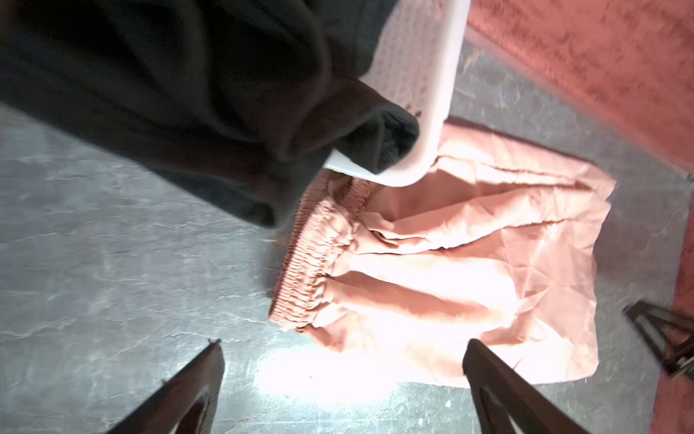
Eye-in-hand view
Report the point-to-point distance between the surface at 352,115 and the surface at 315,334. Going straight from the surface at 352,115 to the surface at 315,334 covers 19.6 centimetres.
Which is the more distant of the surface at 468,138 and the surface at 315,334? Comparing the surface at 468,138 with the surface at 315,334, the object at greater depth is the surface at 468,138.
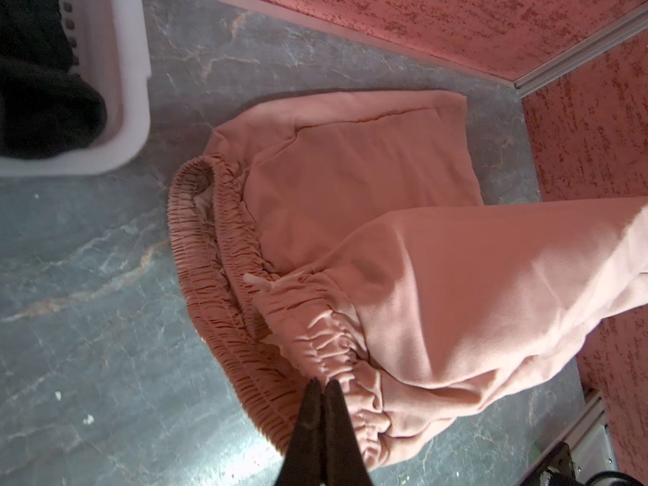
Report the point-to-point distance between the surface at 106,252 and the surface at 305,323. Going straight from the surface at 106,252 to the surface at 305,323 covers 21.8 centimetres.
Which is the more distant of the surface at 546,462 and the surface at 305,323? Comparing the surface at 546,462 with the surface at 305,323, the object at greater depth is the surface at 546,462.
